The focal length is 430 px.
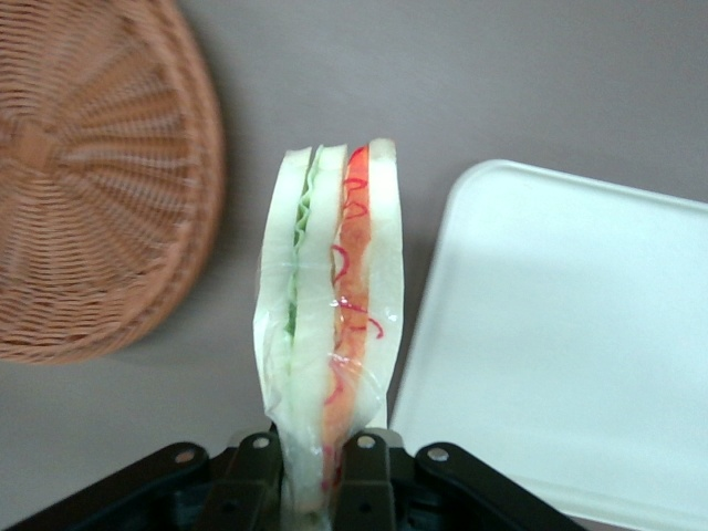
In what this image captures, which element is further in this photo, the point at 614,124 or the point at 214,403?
the point at 214,403

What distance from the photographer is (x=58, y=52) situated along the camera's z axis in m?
0.285

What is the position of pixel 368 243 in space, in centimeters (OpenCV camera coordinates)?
(0.4, -0.9, 14.1)

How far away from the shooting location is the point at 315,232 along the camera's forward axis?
143mm

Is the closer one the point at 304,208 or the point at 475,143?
the point at 304,208

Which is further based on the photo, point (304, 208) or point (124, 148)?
point (124, 148)

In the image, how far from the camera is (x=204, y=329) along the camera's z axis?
34.5 cm

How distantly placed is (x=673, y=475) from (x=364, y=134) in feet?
1.208

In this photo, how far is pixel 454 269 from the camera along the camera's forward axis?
12.57 inches

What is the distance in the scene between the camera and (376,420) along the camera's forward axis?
12.9 centimetres

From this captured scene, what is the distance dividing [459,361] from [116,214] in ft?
0.919

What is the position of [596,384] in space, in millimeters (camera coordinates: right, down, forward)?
(188, 89, 335)

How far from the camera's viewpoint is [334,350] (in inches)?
4.84

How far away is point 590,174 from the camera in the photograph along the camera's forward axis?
0.975 feet

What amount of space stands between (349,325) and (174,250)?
7.41 inches

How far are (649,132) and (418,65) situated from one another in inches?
6.41

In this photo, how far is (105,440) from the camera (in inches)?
14.89

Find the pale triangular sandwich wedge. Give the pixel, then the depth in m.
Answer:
[333,321], 0.126 m
